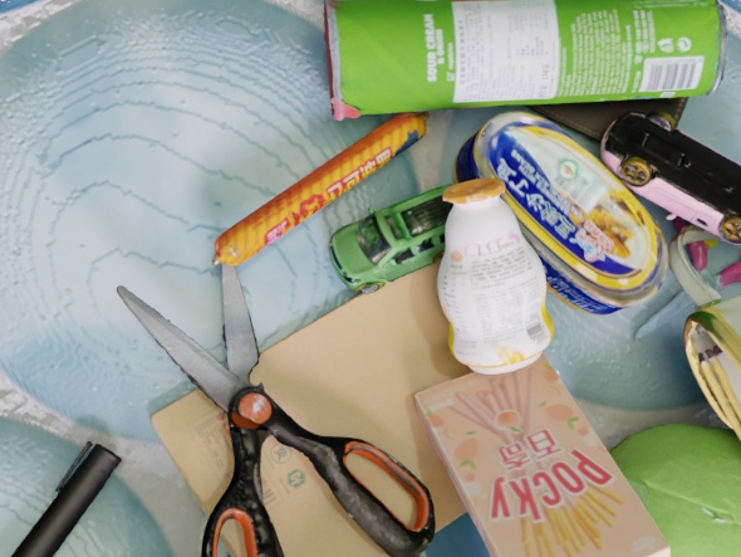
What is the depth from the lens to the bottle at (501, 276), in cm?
66.7
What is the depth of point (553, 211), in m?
0.69
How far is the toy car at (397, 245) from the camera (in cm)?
69.0
